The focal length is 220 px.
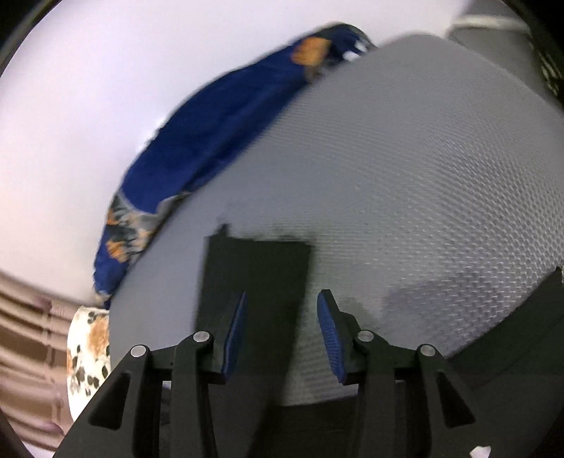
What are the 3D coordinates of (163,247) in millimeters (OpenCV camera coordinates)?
(-212, 13, 356)

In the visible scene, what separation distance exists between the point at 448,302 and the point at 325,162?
15.1 cm

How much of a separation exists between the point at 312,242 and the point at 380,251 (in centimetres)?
5.4

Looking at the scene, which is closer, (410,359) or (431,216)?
(410,359)

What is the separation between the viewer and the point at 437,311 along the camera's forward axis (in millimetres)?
99

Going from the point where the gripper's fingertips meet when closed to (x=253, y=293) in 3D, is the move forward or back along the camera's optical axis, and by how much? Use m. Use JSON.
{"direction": "forward", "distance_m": 0.059}

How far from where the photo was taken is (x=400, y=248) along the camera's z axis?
0.126 meters

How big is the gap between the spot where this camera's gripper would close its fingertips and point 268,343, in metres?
0.058

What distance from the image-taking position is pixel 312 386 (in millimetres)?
127

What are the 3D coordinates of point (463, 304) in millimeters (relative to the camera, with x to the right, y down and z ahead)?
(106, 37, 89)

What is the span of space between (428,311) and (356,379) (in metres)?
0.073

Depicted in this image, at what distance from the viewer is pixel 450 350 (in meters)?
0.085

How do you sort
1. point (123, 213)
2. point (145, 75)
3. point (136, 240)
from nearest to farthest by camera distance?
point (145, 75) < point (123, 213) < point (136, 240)

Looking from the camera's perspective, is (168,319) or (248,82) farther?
(168,319)

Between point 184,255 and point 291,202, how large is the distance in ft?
0.603

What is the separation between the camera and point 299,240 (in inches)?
6.98

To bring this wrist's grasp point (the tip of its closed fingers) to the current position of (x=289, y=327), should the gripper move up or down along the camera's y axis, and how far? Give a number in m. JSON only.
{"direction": "down", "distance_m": 0.029}

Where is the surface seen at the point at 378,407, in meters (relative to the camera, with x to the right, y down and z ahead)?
(0.027, 0.046, 0.043)

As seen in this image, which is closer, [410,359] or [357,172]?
[410,359]

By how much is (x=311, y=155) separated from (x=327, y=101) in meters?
0.086

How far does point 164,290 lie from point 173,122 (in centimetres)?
26.0

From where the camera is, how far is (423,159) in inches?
5.10

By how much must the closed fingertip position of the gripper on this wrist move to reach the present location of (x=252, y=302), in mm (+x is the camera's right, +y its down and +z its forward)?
(-25, 17, 56)

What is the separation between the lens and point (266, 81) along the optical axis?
0.736 feet

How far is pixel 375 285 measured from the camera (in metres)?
0.129

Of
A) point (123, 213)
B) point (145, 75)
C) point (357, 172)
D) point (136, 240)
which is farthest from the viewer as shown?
point (136, 240)

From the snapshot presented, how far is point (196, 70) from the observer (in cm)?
24.5
